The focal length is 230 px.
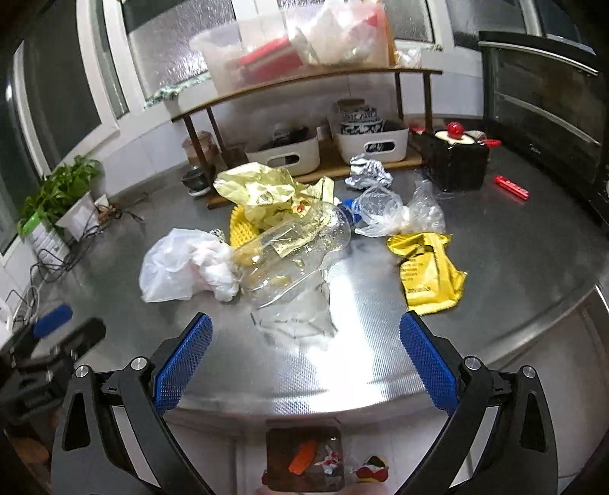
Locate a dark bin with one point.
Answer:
(305, 461)

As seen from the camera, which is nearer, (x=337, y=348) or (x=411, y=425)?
(x=337, y=348)

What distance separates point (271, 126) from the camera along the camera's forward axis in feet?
1.777

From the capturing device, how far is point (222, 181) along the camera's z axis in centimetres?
25.5

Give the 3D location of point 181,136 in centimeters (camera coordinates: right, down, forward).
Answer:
(-33.9, -31.7, 52.9)

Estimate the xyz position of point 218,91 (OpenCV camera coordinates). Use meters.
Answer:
(-0.155, -0.289, 0.333)

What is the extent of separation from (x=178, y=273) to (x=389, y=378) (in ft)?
0.732

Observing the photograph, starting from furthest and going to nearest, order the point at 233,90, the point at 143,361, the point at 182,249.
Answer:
the point at 233,90 > the point at 182,249 > the point at 143,361

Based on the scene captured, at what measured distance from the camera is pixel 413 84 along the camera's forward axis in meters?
0.463

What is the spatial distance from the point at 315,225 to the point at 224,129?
43.5 cm

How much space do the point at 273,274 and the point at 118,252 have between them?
0.402 metres

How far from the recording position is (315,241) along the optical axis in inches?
11.47

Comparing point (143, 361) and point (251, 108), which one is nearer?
point (143, 361)

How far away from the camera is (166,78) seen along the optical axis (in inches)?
17.02

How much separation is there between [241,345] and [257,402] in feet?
0.197

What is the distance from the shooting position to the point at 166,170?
588mm

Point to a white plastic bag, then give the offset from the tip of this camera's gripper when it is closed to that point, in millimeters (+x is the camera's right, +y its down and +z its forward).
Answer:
(183, 267), offset (-127, -19, 92)

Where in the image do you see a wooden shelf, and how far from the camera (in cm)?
(304, 77), 28.7 cm

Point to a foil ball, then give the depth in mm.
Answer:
[367,173], 332 mm

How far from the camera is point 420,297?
19.4cm

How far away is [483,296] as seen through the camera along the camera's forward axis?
18.3cm

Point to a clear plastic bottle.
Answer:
[297, 248]

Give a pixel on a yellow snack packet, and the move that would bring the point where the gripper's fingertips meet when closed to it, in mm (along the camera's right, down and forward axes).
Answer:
[430,274], offset (117, -14, 66)
